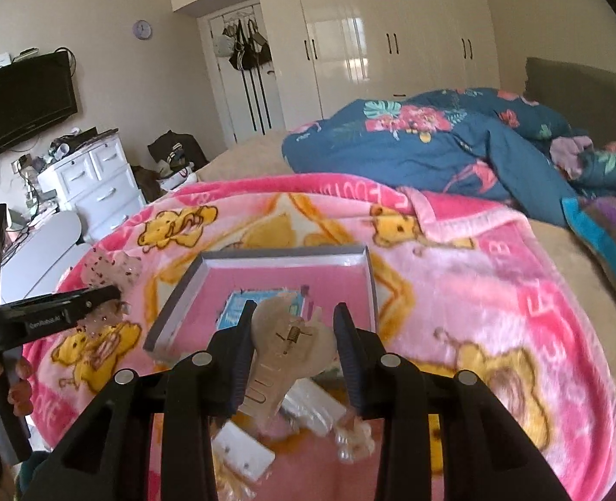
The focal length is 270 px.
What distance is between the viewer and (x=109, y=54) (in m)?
1.194

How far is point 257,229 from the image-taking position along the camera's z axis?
58.1 cm

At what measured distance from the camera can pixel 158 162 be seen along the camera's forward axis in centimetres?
194.0

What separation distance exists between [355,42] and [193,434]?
9.184ft

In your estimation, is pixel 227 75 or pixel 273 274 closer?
pixel 273 274

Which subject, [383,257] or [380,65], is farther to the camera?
[380,65]

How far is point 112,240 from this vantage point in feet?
1.796

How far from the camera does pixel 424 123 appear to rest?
520 mm

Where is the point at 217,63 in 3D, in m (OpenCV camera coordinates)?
(-1.145, -2.398, 2.627)

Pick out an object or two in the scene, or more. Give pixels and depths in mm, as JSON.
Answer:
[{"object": "bow", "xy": [113, 269], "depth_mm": 203}, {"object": "blue floral duvet", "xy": [427, 146], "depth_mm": 528}, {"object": "box", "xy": [178, 301], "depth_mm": 389}, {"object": "pink bear-print blanket", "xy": [470, 306], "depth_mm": 322}, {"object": "white dresser", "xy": [96, 185], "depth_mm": 1118}]

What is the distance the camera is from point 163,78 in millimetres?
1925

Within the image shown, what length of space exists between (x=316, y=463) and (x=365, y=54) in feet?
9.174

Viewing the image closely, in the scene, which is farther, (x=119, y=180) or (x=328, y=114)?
(x=328, y=114)

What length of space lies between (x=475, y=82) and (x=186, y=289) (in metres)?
2.995

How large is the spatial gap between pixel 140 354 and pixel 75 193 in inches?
49.71

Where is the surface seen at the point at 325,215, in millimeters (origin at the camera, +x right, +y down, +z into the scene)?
(39, -76, 579)

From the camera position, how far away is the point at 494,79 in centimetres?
178.3

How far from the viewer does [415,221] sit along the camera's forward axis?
1.620 feet
